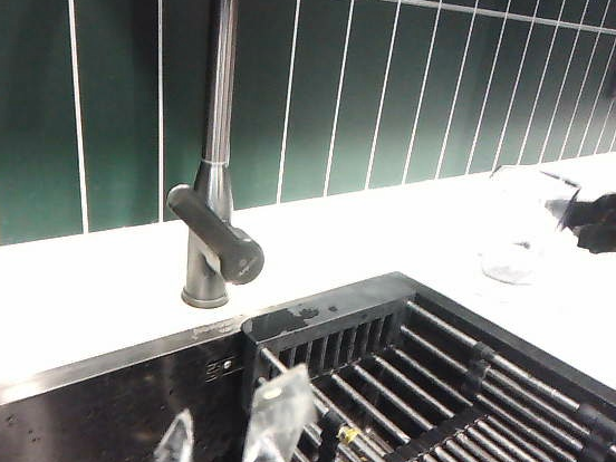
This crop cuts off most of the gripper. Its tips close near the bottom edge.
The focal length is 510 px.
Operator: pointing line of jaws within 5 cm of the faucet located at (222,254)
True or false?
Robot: false
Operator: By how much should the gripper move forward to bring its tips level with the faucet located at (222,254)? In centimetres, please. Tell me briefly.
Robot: 28.9 cm.
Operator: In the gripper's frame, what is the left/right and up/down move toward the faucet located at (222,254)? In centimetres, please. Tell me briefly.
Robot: It's 3.1 cm to the left and 12.6 cm down.
